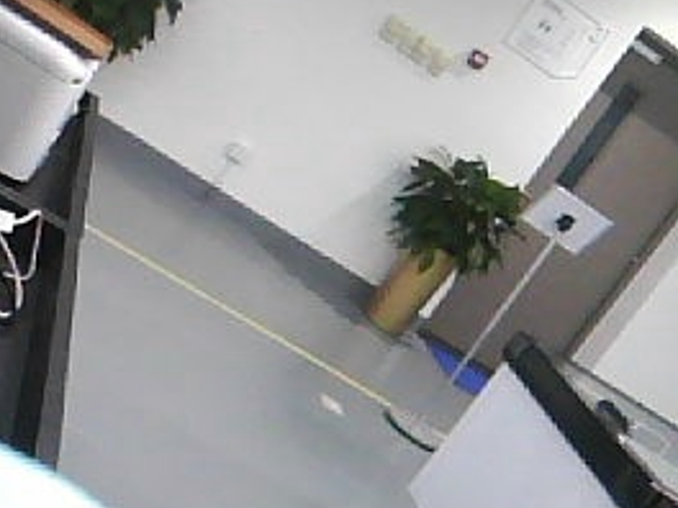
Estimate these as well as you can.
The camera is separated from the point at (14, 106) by 217.7 centimeters.
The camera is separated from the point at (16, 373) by 149.5 centimeters.
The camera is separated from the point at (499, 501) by 310.4 centimeters.
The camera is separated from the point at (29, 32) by 217.4 centimeters.
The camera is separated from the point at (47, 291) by 171.7 centimeters.
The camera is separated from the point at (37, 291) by 176.1 centimeters.
